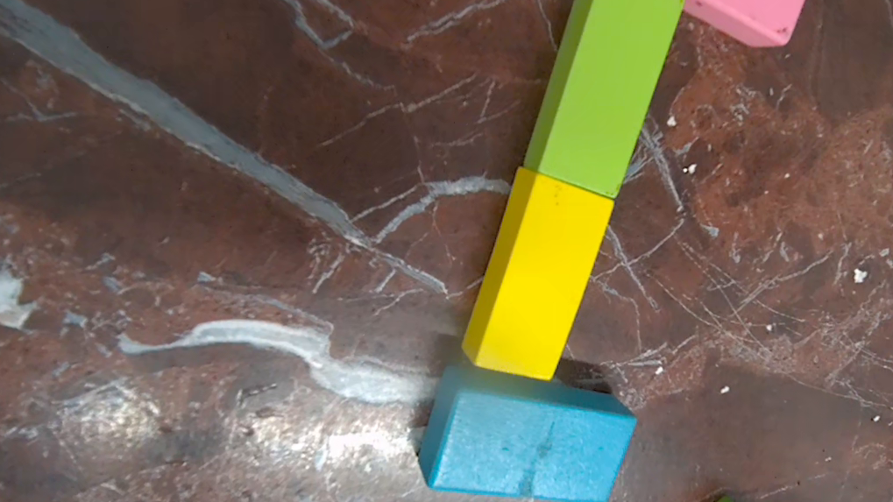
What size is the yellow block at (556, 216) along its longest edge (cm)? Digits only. 5.0
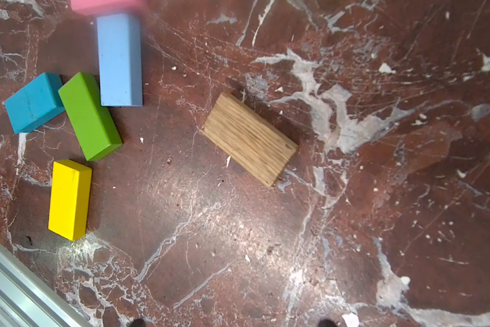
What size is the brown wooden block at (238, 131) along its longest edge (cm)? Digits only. 5.9
